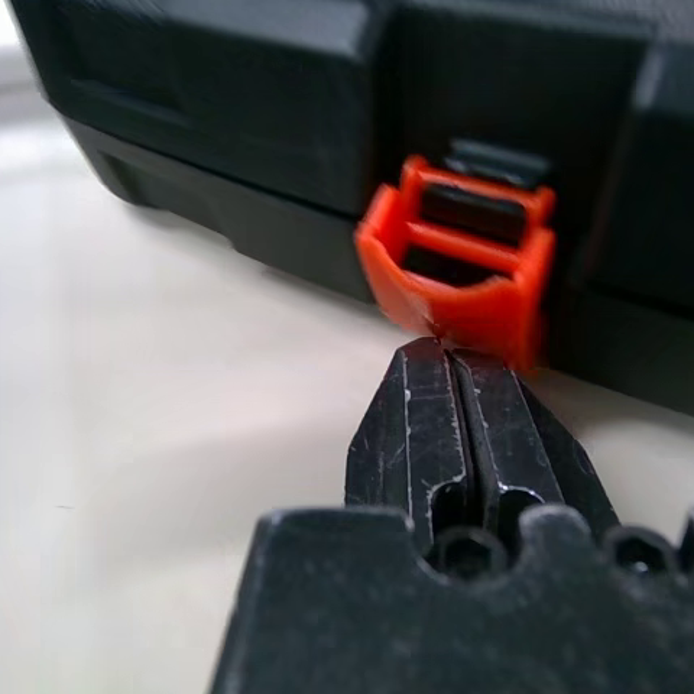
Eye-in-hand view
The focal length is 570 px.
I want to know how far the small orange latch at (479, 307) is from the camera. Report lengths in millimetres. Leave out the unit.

80

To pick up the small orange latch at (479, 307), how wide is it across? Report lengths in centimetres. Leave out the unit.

2.7

